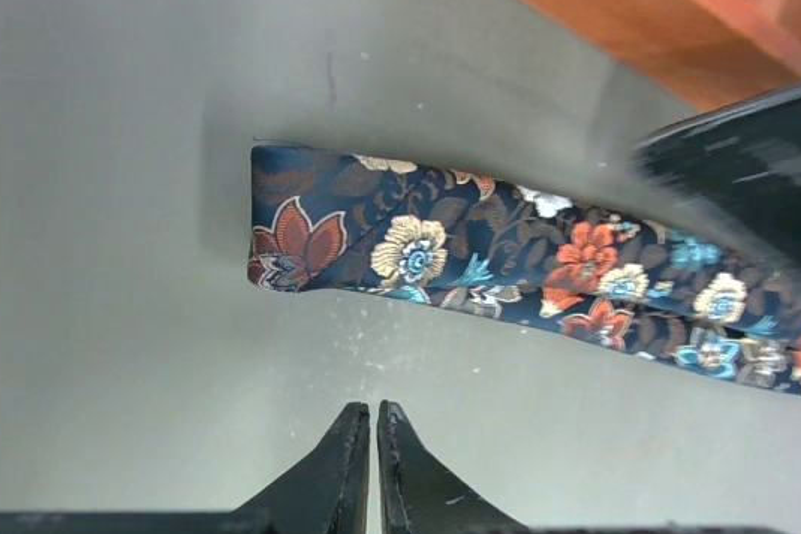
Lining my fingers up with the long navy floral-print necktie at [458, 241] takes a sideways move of 0.024 m to the right.
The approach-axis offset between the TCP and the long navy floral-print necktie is 0.046 m.
